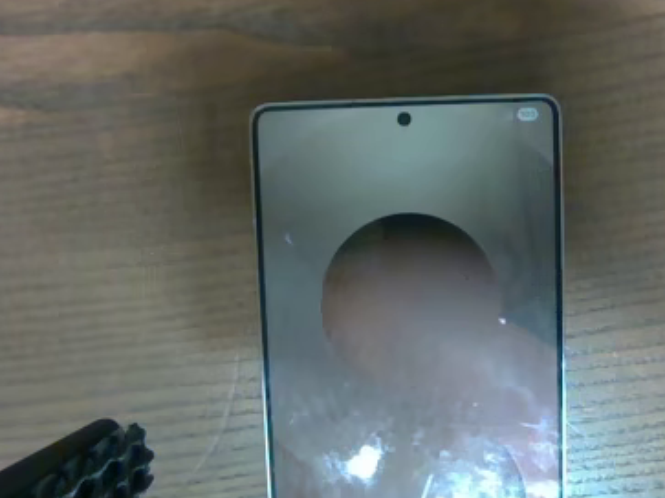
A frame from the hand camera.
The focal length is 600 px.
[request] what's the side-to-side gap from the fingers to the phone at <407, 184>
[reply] left by 0.1 cm
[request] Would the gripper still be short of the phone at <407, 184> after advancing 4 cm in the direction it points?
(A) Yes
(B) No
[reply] (A)
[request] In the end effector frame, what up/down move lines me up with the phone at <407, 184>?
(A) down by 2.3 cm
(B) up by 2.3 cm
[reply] (B)
